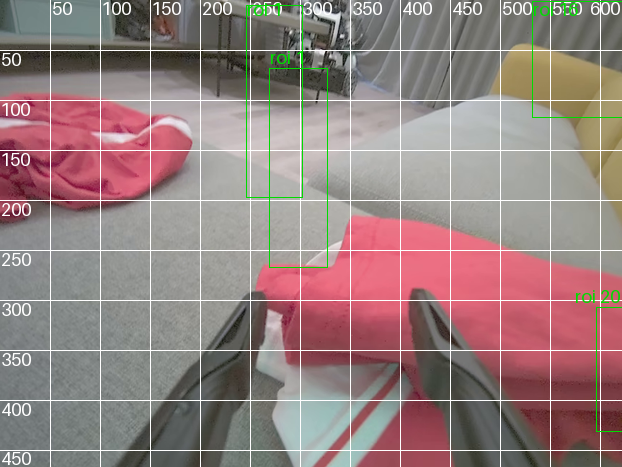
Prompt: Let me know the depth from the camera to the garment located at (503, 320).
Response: approx. 125 mm

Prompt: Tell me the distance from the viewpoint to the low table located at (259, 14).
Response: approx. 1940 mm

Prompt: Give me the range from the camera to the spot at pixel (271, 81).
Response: approx. 2800 mm

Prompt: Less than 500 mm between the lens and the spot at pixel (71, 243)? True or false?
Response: true

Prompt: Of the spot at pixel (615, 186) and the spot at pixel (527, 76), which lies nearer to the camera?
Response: the spot at pixel (615, 186)

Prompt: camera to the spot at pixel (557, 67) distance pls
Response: approx. 2176 mm

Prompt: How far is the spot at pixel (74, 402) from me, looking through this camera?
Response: approx. 153 mm

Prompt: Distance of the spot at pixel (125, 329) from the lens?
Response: approx. 189 mm

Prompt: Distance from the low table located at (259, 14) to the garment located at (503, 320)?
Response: approx. 2169 mm

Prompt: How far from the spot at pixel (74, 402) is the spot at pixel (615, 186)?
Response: approx. 1252 mm

